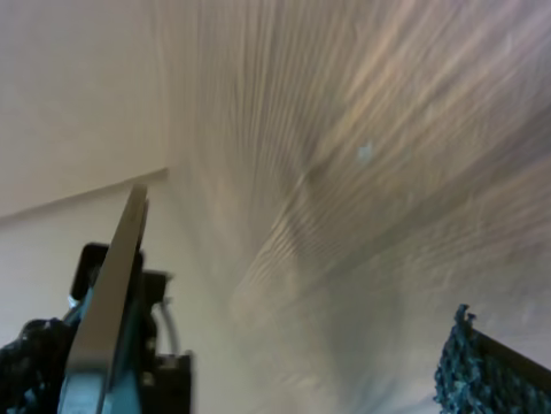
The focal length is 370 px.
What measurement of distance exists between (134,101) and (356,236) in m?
0.56

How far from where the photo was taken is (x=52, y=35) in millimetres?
489

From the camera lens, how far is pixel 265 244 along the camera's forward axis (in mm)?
423

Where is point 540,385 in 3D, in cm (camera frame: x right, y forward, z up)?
(4.6, 6.5, -3.1)

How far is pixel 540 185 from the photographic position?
131 millimetres

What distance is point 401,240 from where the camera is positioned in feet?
0.68

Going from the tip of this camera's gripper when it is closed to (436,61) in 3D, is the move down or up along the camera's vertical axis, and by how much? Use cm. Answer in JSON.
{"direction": "up", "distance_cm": 9.3}

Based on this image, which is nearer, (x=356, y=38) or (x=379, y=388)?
(x=356, y=38)

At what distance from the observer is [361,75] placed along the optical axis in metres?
0.19

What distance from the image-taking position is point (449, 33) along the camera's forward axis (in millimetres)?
140

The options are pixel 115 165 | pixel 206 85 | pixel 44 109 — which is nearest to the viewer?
pixel 206 85

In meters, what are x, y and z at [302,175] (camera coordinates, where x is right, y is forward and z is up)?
(0.020, 0.284, 0.024)

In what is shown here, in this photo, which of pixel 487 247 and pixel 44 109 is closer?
pixel 487 247

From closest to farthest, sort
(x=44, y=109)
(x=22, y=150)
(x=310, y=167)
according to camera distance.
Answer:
(x=310, y=167) → (x=44, y=109) → (x=22, y=150)

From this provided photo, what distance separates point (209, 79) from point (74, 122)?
386 millimetres

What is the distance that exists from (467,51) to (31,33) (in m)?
0.54

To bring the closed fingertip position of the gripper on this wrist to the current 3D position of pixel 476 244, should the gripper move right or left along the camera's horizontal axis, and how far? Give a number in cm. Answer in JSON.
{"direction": "right", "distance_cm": 9.0}

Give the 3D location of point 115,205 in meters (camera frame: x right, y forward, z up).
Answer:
(-0.429, 0.985, 0.004)

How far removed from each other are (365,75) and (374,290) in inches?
5.48

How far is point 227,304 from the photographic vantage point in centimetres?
77.7

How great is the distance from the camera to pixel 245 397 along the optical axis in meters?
0.84

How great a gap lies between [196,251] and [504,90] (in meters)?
0.84

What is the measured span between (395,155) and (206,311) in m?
0.81

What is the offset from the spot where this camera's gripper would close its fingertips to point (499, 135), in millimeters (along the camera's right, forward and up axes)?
(84, 42, 61)

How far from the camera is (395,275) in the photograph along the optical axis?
0.22 metres

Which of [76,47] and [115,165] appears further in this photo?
[115,165]

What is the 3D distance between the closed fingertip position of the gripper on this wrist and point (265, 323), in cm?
47.7
